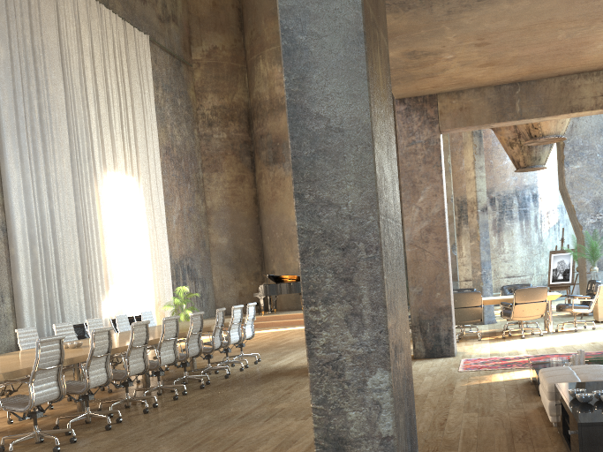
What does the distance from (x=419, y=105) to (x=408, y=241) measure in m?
1.97

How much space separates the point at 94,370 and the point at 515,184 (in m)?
19.0

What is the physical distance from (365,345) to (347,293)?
29 centimetres

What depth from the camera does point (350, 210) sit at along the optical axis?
4.09 metres

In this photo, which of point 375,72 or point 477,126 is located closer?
point 375,72

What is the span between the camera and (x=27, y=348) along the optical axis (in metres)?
9.68

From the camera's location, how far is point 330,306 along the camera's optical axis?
13.4 ft

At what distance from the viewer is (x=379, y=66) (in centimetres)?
459

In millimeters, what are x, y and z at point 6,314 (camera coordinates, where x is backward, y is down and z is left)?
(-15012, 1723, 5762)

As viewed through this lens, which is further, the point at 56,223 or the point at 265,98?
the point at 265,98

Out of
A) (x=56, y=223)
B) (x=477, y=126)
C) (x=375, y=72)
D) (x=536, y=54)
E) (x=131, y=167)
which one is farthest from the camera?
(x=131, y=167)

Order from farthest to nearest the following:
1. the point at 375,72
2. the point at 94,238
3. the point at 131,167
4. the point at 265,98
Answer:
1. the point at 265,98
2. the point at 131,167
3. the point at 94,238
4. the point at 375,72

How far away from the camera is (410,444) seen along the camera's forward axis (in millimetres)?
4578

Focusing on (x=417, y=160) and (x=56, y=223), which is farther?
(x=56, y=223)

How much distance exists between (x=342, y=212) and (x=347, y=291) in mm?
413

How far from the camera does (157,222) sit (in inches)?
878

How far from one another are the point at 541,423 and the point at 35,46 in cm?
1434

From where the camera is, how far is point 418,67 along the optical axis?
399 inches

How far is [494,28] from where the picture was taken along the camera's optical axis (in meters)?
8.81

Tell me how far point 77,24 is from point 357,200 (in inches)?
655

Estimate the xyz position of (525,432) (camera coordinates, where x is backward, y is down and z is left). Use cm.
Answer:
(-591, 160, -175)

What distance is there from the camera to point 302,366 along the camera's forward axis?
11.8 m

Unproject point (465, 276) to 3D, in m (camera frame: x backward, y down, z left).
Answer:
(-24.78, 1.62, -5.22)
